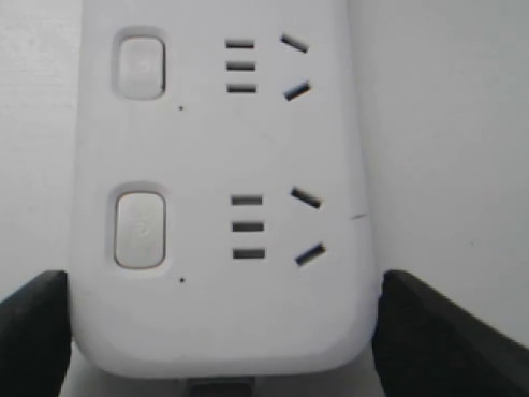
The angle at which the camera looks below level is 71°.
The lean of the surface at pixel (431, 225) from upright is 90°.
